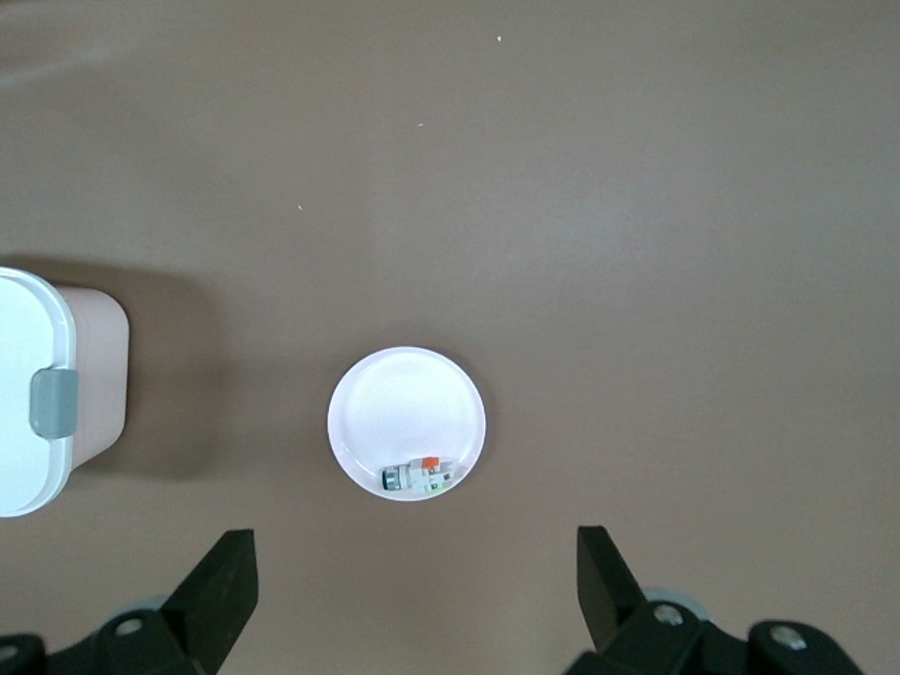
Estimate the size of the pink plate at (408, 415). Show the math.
Physical size ≈ 18.3 cm
Opposite edges: (328, 423), (485, 423)
Size in pixels = 485 − 328 = 157 px
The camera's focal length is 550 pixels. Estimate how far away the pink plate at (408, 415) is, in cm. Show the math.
Depth = focal length × physical size / size in pixels = 550 × 18.3 / 157 = 64.1 cm
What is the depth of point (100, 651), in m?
0.097
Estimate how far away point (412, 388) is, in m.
0.638
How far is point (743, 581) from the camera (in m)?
0.662
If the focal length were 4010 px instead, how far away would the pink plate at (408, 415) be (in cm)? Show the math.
Depth = focal length × physical size / size in pixels = 4010 × 18.3 / 157 = 467.4 cm
